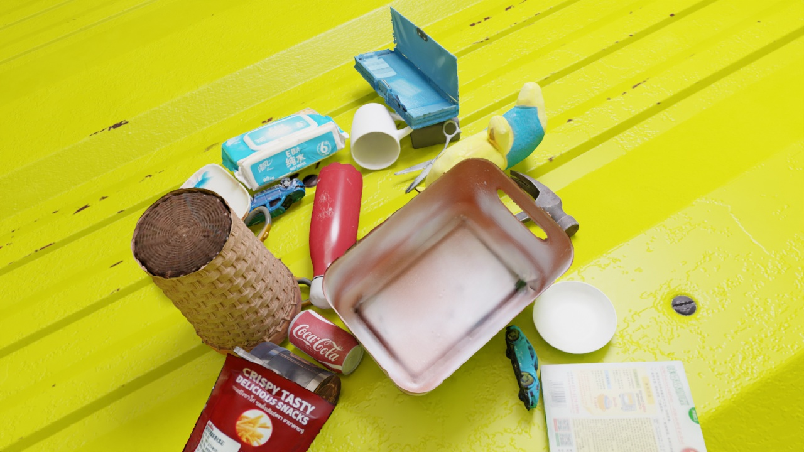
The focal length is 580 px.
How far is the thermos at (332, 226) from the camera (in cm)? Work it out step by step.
Edge pixels: (341, 163), (324, 308)
Physical span across the view ≈ 21.9 cm
Span in pixels = √((341 - 324)² + (308 - 163)²) = 146 px
Distance from the camera = focal length · physical span / span in pixels = 580 · 21.9 / 146 = 87.0 cm
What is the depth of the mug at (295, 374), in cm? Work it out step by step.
Edge pixels: (235, 346), (338, 399)
Physical span across the view ≈ 14.3 cm
Span in pixels = √((338 - 235)² + (399 - 346)²) = 116 px
Distance from the camera = focal length · physical span / span in pixels = 580 · 14.3 / 116 = 71.5 cm
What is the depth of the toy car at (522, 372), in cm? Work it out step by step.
Edge pixels: (510, 325), (535, 408)
Physical span across the view ≈ 10.7 cm
Span in pixels = √((535 - 510)² + (408 - 325)²) = 87 px
Distance from the camera = focal length · physical span / span in pixels = 580 · 10.7 / 87 = 71.3 cm
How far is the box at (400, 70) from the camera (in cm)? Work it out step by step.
Edge pixels: (375, 51), (457, 116)
Physical span across the view ≈ 17.4 cm
Span in pixels = √((457 - 375)² + (116 - 51)²) = 105 px
Distance from the camera = focal length · physical span / span in pixels = 580 · 17.4 / 105 = 96.1 cm
